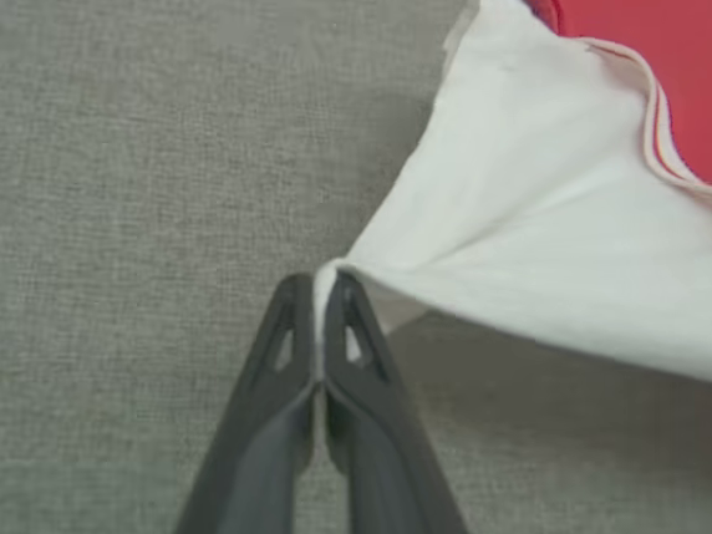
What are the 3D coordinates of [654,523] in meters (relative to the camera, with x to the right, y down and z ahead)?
(0.075, 0.065, 0.161)

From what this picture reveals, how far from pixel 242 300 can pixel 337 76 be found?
85 millimetres

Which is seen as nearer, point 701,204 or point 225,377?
point 225,377

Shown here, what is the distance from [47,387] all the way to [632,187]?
0.558 feet

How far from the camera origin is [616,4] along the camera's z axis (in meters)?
0.265

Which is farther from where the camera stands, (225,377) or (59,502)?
(225,377)

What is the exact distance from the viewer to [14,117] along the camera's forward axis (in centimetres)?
14.8

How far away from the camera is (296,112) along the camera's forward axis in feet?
0.589

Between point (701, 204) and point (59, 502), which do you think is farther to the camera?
point (701, 204)

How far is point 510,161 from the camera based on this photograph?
0.177 metres

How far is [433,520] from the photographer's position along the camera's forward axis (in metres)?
0.065

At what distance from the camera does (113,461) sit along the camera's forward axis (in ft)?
0.404

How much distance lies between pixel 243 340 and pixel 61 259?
47mm

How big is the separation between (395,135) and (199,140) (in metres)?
0.060

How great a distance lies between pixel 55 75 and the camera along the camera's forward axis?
15.9 cm

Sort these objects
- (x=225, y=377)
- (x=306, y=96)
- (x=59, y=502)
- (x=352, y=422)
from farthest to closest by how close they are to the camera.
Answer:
(x=306, y=96) → (x=225, y=377) → (x=59, y=502) → (x=352, y=422)

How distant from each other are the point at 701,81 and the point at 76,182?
0.786ft

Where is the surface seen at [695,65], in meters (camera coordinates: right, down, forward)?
(0.138, -0.083, 0.258)

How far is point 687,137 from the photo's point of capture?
227mm

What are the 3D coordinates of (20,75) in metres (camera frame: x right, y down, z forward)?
(-0.091, -0.052, 0.155)

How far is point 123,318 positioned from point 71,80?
0.073 metres

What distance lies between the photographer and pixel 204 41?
0.596ft

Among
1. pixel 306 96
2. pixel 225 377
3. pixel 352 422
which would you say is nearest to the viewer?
pixel 352 422
